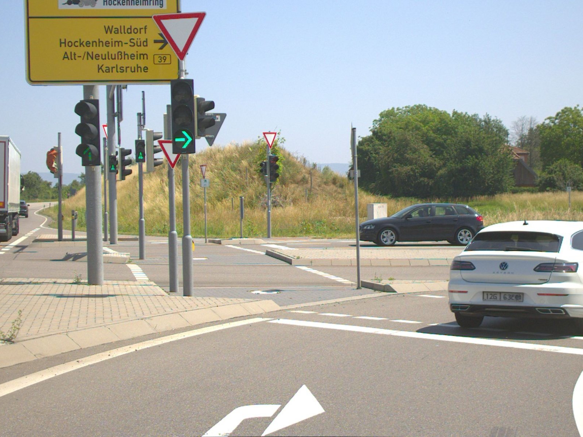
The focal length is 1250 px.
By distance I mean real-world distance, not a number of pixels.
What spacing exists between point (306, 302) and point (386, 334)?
15.6ft

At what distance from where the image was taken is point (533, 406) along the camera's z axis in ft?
31.9

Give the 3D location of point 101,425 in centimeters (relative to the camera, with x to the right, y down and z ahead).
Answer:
(-131, 142, 860)

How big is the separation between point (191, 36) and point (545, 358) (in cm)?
837

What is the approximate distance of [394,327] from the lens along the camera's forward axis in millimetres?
16249

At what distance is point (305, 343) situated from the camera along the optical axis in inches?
557

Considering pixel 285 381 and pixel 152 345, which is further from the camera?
pixel 152 345

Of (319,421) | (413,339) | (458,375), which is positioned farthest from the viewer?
(413,339)

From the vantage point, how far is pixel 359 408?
938 centimetres

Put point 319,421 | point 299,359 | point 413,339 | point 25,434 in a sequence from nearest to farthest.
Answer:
point 25,434 → point 319,421 → point 299,359 → point 413,339

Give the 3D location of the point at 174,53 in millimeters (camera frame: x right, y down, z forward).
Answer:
(-2013, -2836, 21532)

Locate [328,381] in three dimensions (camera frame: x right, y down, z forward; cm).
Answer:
(32, 142, 1093)

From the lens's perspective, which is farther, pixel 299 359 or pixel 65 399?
pixel 299 359

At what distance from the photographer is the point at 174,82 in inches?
848

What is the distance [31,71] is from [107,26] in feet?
4.90

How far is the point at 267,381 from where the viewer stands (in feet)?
35.8

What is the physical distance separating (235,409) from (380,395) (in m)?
1.51

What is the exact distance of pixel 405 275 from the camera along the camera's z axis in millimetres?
27733

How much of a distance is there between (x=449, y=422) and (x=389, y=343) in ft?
17.6

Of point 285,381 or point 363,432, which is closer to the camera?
point 363,432

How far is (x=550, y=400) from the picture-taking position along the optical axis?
32.9ft

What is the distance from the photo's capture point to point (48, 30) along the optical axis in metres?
21.2

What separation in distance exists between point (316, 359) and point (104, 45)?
10381 mm
